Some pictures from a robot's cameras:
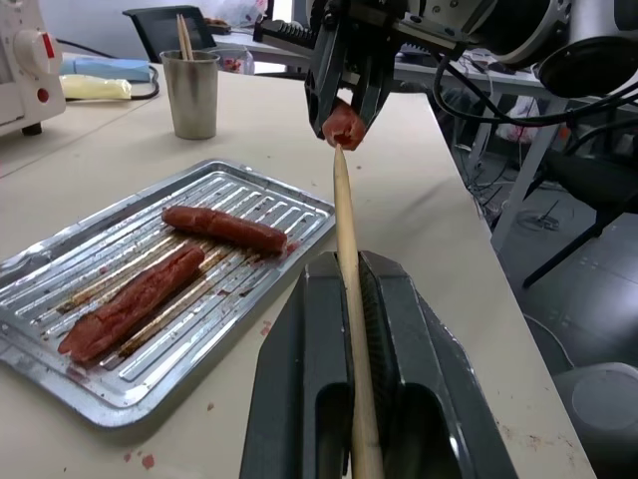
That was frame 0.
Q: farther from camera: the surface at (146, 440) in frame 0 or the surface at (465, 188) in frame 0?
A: the surface at (465, 188) in frame 0
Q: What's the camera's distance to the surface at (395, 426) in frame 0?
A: 0.062 metres
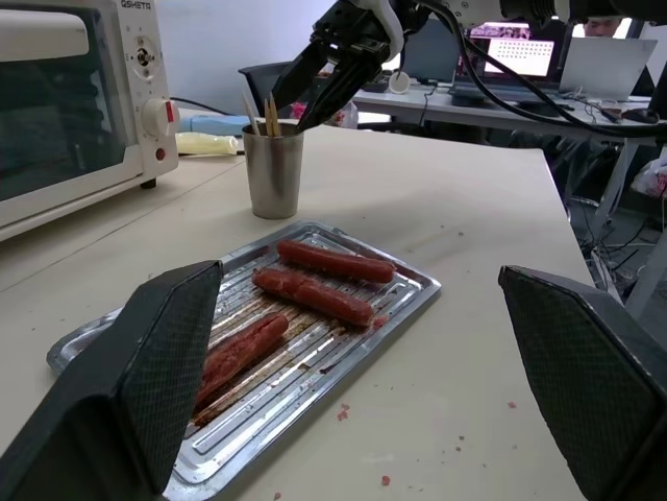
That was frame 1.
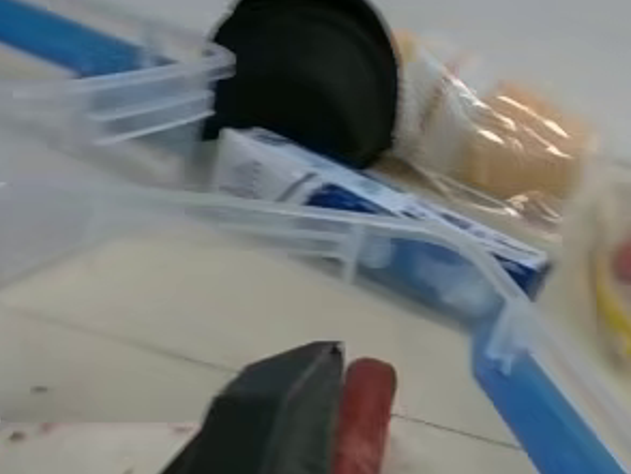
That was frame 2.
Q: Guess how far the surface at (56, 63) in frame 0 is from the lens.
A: 0.412 metres
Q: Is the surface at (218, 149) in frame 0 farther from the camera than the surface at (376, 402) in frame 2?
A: yep
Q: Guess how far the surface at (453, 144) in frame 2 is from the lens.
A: 0.454 metres
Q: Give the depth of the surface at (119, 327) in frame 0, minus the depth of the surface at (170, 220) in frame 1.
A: -0.232 metres
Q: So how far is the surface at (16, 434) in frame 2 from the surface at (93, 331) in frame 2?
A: 0.052 metres
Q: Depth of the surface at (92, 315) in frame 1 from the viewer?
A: 0.294 metres
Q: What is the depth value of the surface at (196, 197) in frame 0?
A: 0.344 metres
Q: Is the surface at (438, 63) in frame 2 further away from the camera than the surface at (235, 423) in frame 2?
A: yep
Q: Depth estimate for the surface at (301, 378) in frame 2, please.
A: 0.083 metres
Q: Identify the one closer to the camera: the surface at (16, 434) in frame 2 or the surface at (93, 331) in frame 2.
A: the surface at (16, 434) in frame 2
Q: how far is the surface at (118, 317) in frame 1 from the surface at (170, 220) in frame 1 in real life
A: 0.393 metres
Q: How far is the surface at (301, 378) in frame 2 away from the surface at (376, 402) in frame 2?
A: 0.154 metres
